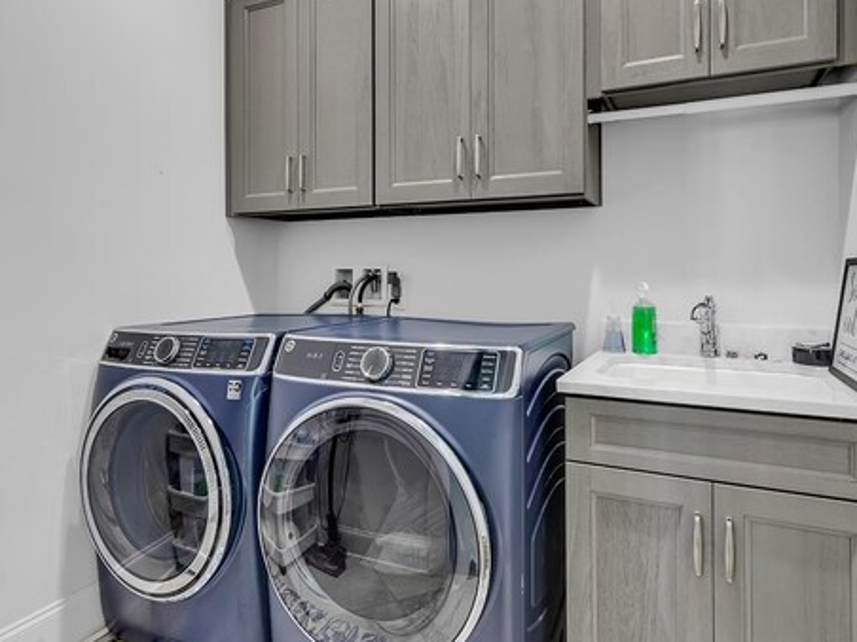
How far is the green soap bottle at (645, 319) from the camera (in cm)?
192.7
